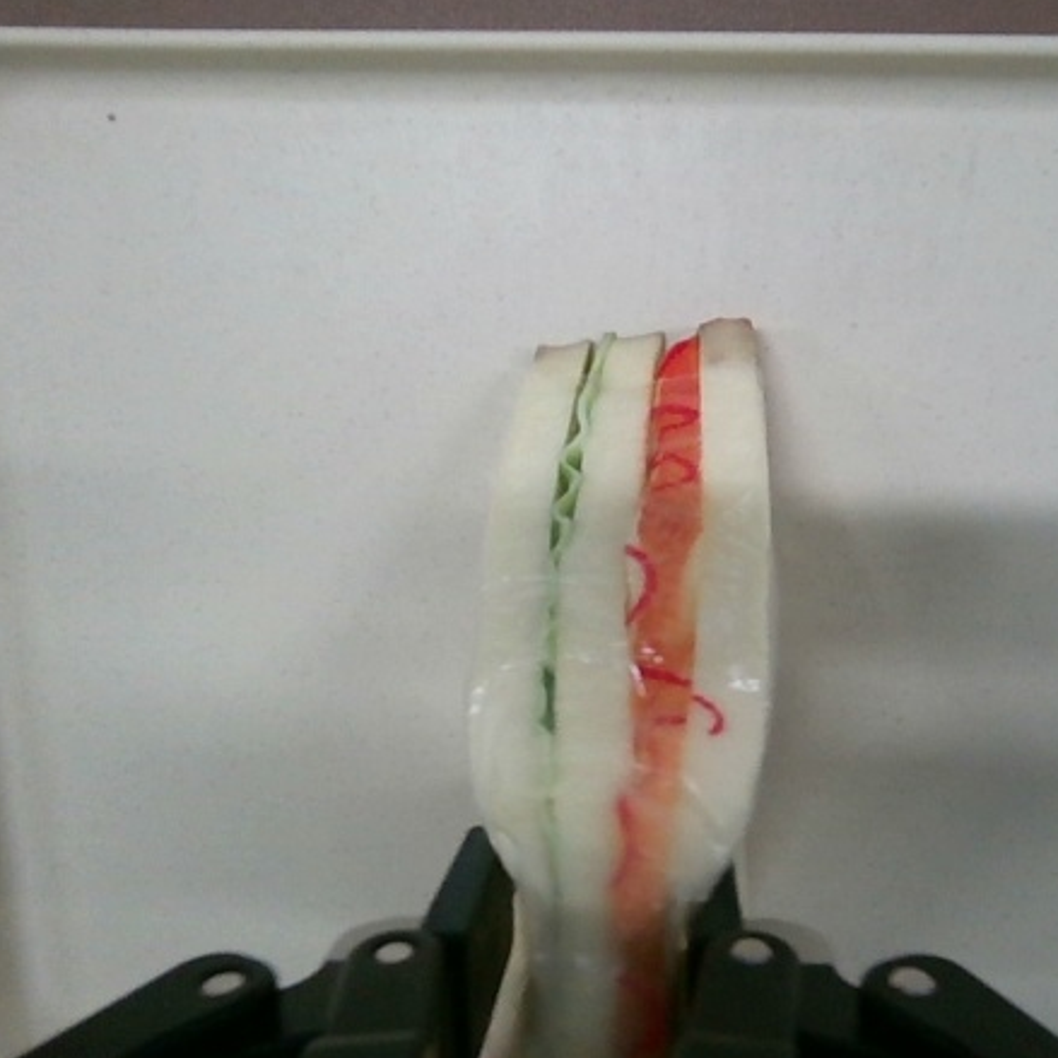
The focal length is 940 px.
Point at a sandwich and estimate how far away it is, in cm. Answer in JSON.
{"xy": [625, 707], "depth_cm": 13.6}
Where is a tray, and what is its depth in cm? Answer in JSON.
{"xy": [184, 468], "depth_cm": 21.2}
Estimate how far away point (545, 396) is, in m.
0.170
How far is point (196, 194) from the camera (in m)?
0.197
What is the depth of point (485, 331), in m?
0.199
